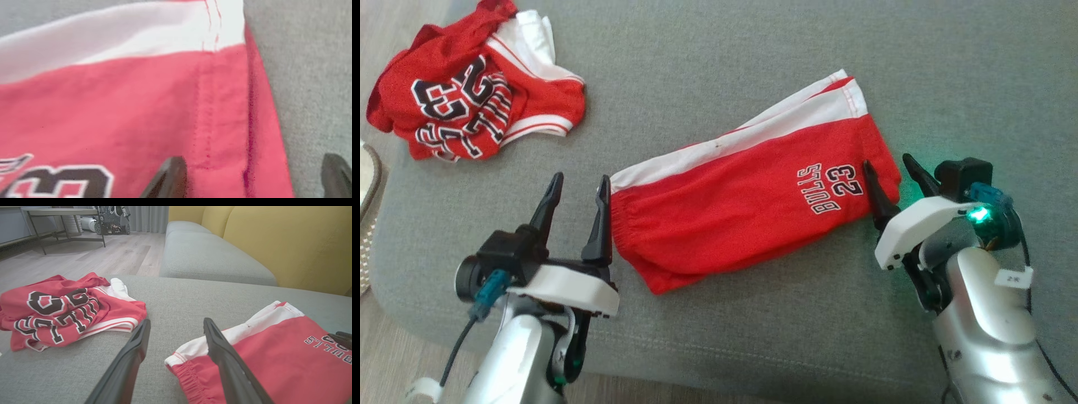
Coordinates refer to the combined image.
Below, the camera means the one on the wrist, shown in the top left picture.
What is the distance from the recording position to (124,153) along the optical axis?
0.368 feet

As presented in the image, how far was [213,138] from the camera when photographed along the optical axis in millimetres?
113

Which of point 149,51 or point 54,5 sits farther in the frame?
point 54,5

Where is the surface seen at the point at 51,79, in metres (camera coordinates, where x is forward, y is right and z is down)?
(0.152, -0.050, -0.007)

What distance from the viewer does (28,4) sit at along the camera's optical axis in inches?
10.56

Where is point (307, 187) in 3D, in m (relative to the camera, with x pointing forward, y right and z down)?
(0.103, 0.043, 0.029)

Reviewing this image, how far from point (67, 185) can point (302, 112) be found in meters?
0.084

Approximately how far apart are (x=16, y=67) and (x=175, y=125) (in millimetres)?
85

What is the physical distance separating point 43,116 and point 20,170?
1.15 inches

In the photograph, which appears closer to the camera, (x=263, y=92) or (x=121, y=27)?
(x=263, y=92)

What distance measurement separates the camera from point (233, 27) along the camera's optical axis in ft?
0.473

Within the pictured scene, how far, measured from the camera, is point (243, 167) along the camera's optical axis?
104 mm

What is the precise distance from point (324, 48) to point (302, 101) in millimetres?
31

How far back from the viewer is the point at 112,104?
132 millimetres

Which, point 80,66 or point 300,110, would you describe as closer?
point 300,110

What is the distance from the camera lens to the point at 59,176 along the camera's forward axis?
0.109m

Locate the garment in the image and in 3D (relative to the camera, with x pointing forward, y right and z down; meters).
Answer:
[15, 139], at (0.136, -0.057, 0.016)

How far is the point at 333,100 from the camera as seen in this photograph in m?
0.120
